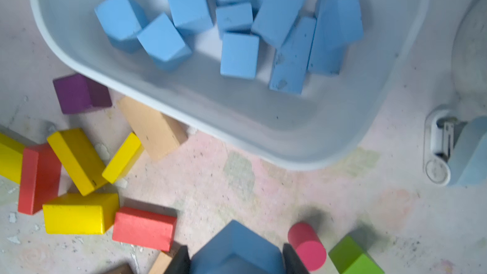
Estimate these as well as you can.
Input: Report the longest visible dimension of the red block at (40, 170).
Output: 62 millimeters
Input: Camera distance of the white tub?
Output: 208 millimeters
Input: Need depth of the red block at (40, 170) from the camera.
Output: 195 millimeters
